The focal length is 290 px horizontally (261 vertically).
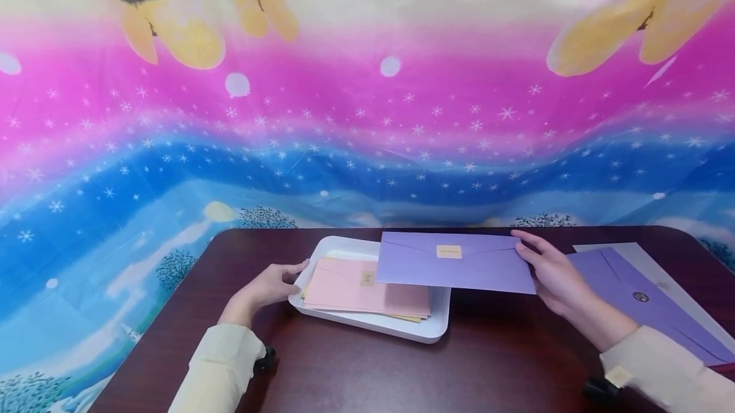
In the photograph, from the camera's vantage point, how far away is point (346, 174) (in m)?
0.57

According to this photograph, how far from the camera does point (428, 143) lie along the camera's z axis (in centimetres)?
47.2

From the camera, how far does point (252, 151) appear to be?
52.3 centimetres

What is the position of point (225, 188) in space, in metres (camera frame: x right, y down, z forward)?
(-0.315, -0.046, 0.637)

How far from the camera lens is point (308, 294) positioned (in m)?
0.54

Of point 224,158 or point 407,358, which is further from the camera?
point 224,158

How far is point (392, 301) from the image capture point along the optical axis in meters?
0.52

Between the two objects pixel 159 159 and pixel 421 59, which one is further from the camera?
pixel 159 159

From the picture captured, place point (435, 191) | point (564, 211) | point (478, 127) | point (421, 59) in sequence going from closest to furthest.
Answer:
point (421, 59) → point (478, 127) → point (435, 191) → point (564, 211)

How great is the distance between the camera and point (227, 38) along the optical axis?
427mm

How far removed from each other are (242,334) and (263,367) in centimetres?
8.7

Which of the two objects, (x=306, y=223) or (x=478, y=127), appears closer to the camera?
(x=478, y=127)

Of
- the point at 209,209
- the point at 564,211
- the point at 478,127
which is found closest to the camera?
the point at 478,127

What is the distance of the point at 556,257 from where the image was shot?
42.5 cm

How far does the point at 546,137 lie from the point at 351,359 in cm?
46.3

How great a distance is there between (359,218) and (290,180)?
0.603 ft

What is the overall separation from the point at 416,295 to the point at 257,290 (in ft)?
0.88

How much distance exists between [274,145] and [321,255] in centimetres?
25.6

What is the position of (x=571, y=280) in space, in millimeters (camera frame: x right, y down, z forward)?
(257, 103, 387)

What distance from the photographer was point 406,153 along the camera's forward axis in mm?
484

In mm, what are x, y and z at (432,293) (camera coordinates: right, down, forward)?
(113, 169, 520)

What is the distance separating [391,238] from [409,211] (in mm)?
123

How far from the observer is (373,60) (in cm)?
39.8
